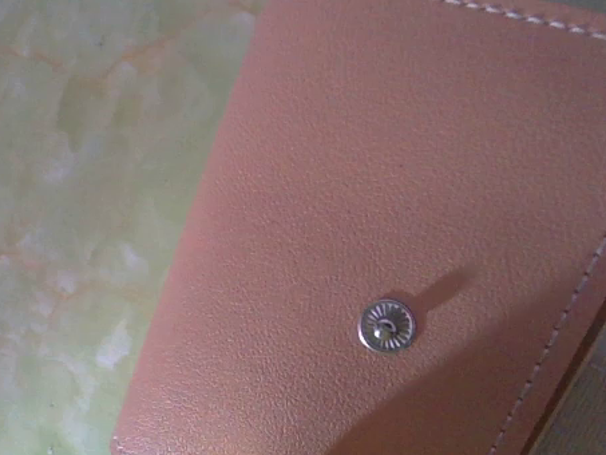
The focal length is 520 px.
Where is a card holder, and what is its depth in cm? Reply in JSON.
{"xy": [395, 236], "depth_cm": 8.5}
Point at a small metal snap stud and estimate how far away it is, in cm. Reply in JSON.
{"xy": [385, 325], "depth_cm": 8.6}
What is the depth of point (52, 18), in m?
0.144
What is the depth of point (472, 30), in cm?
8.0
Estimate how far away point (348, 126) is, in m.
0.088
